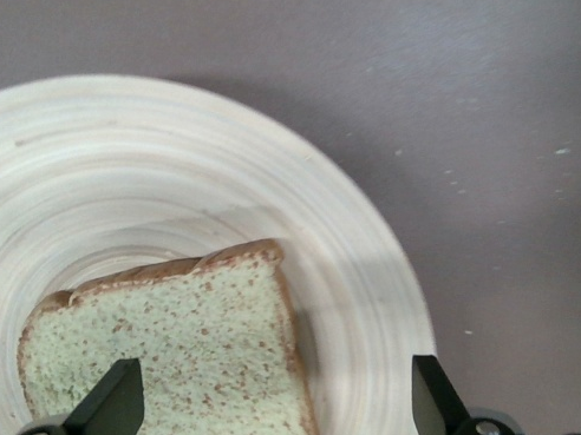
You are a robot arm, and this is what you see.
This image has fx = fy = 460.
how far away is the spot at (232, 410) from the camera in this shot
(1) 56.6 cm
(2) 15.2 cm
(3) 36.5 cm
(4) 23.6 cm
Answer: 4
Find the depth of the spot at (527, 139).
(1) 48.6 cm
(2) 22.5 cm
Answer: 2
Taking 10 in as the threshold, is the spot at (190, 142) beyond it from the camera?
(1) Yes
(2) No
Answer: 2
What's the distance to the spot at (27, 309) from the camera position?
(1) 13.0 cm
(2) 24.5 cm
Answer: 2
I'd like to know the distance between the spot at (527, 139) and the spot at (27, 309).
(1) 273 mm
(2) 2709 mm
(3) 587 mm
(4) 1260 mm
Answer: 1
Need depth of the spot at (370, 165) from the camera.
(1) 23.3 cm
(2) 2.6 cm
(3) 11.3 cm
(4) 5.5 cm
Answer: 1
